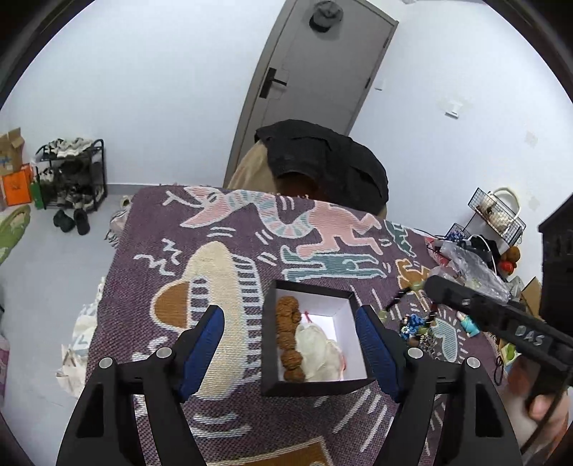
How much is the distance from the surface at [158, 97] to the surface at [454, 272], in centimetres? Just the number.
177.4
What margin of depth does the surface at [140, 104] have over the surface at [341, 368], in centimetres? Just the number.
76.3
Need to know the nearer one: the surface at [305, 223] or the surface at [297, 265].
surface at [297, 265]
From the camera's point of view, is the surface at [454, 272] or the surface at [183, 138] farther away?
surface at [183, 138]
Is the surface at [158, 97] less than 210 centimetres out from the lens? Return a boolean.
true
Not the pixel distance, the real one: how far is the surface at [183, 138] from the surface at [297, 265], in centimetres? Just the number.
146.2
